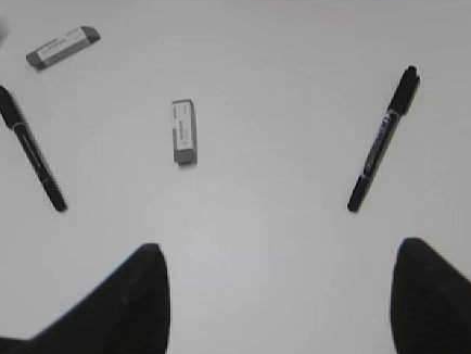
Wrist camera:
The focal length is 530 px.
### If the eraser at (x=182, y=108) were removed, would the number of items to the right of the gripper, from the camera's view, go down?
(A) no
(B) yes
(A)

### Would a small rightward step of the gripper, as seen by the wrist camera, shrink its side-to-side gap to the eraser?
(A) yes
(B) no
(B)

